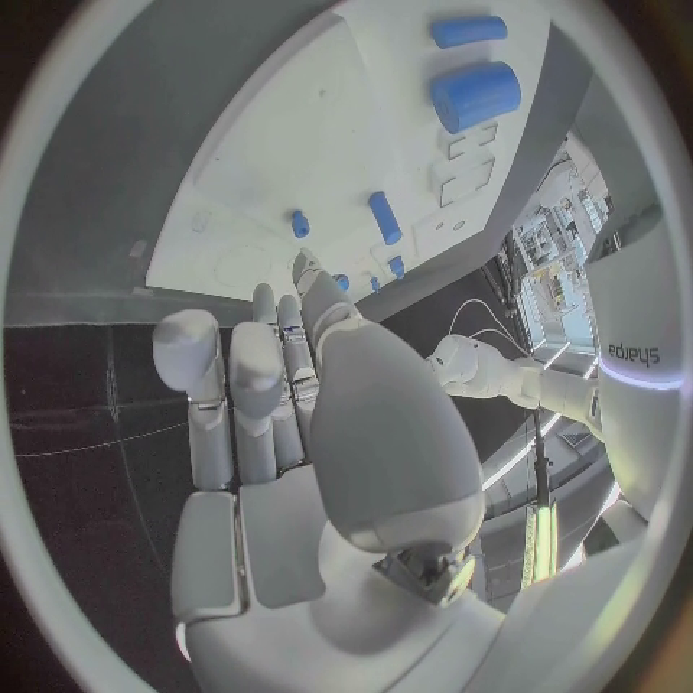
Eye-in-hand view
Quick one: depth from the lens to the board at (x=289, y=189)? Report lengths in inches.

4.8 in

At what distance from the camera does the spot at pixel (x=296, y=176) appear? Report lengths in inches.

4.5 in

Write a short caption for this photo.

Robot hand reaching toward small blue parts

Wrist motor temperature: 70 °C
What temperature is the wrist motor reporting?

The wrist motor is reporting 70 °C.

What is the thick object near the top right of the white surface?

It is a thick blue cylinder lying on its side.

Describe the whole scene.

A pale robotic hand with jointed fingers reaches toward a white panel holding several blue pieces. Another robot arm and a white robot body are on the right, with a bright indoor area behind them. The view is round and distorted, with a pale ring around it.

